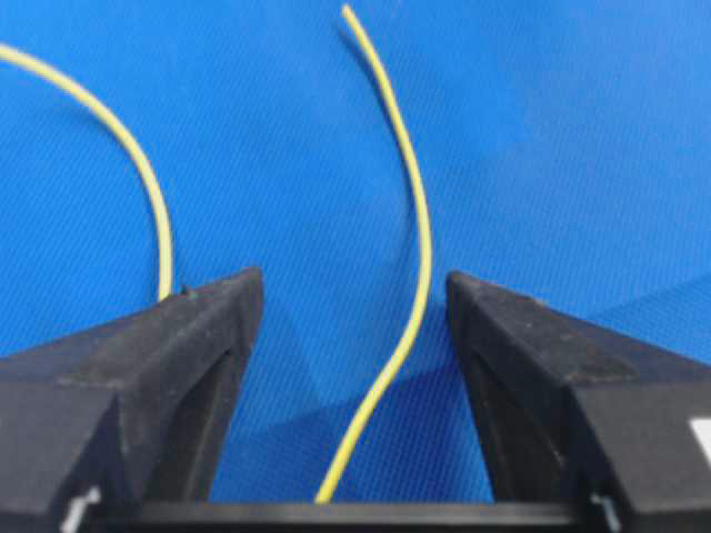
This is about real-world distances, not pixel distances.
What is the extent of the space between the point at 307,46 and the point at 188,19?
3.3 centimetres

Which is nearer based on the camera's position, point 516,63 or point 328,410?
point 328,410

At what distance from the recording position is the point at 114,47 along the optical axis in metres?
0.185

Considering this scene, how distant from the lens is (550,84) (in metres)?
0.182

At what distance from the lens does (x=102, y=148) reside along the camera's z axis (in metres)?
0.177

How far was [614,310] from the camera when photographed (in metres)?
0.165

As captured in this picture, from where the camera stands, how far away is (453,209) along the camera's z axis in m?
0.172

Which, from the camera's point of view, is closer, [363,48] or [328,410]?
[328,410]

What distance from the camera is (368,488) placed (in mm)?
167

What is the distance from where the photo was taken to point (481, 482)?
167mm

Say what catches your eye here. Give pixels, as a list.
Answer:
- solder (423, 268)

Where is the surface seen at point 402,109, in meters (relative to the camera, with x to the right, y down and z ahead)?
(0.016, -0.039, 0.183)

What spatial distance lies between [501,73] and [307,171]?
57 mm

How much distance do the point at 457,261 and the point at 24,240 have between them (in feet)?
0.340

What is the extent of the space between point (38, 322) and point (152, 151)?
50 mm

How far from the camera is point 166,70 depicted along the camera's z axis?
18.3 centimetres

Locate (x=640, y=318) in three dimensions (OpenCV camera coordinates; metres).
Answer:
(0.070, 0.013, 0.165)
